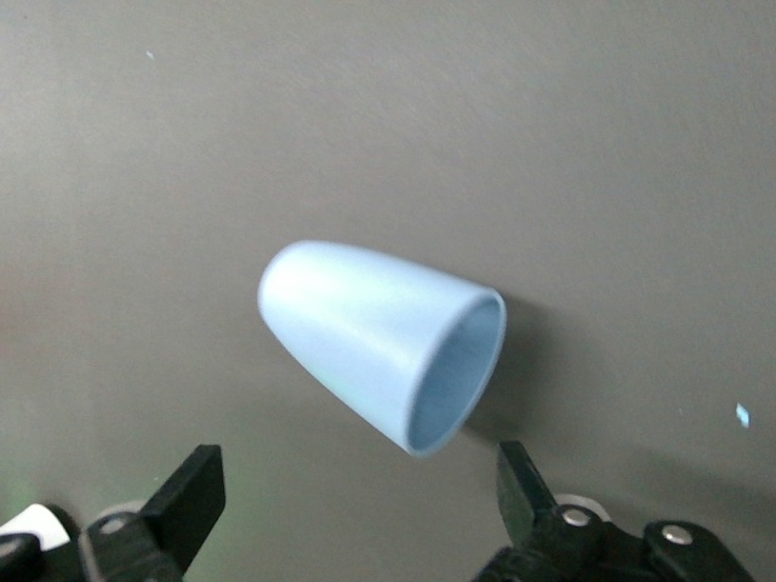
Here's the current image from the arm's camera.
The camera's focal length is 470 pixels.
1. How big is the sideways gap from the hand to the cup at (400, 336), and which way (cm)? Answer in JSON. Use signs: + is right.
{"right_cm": 1.4}
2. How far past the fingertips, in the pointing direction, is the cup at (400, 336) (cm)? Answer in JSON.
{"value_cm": 2.7}
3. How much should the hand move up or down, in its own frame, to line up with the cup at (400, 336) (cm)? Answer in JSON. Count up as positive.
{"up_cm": 4.4}
